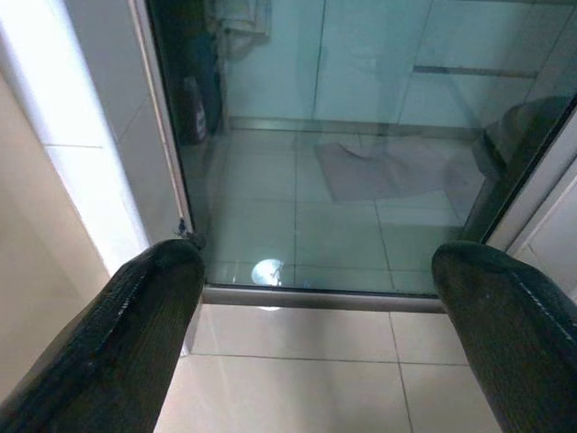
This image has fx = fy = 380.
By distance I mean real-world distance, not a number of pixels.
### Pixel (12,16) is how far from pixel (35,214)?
approx. 22.9 cm

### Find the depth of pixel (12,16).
approx. 32.7 cm

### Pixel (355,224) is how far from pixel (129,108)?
approx. 56.5 cm

